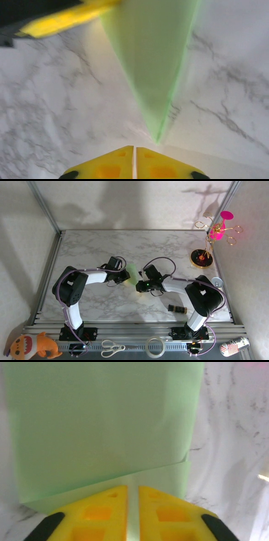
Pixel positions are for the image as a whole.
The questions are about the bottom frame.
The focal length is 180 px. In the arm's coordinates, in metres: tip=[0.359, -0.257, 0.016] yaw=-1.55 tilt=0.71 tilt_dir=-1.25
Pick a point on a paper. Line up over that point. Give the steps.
Paper: pixel (104, 407)
Spot straight below the gripper: (128, 491)
Offset right in the picture ~ -0.012 m
Offset up in the picture ~ 0.046 m
Picture right, in the arm's axes = (cos(yaw), sin(yaw)) = (cos(-1.55), sin(-1.55)) = (0.021, -1.000)
Picture up, in the arm's axes = (-sin(yaw), cos(yaw)) = (1.000, 0.021)
Move = offset right * picture right + offset up * picture up = -0.012 * (0.021, -1.000) + 0.046 * (1.000, 0.021) = (0.046, 0.013) m
Target = tip + move = (0.359, -0.257) + (0.046, 0.013) = (0.405, -0.244) m
Length of the move = sqrt(0.046**2 + 0.013**2) = 0.048 m
Lined up to begin with (within 0.02 m)? 0.048 >= 0.02, so no
